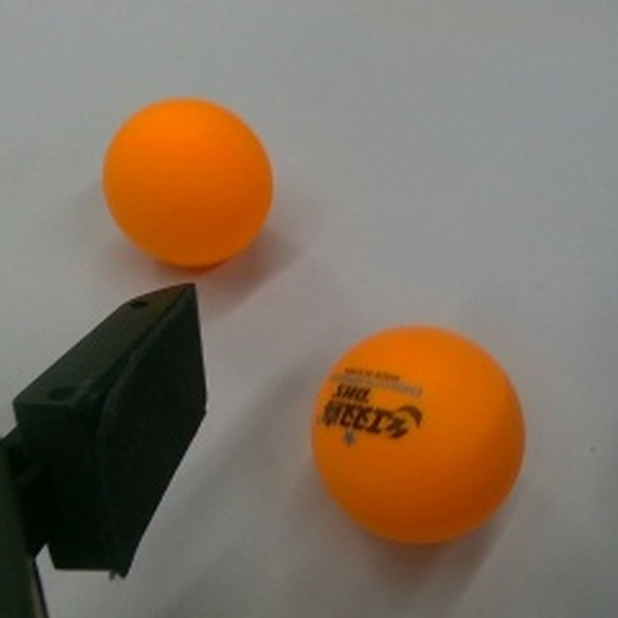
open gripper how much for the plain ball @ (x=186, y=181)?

3.9 cm.

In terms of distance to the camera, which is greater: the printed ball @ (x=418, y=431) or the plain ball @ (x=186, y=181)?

The plain ball.

